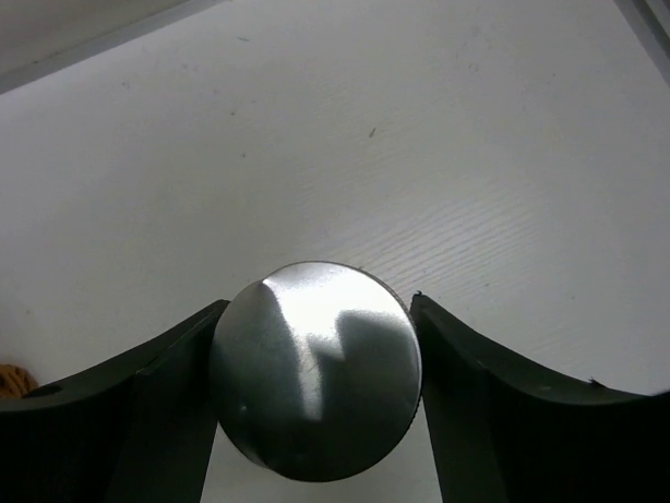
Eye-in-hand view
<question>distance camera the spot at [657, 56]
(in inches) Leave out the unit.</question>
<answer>11.0</answer>
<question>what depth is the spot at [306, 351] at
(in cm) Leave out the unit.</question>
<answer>10.9</answer>
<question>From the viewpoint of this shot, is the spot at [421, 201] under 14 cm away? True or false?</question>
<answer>False.</answer>
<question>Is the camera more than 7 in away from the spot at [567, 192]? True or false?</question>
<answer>True.</answer>
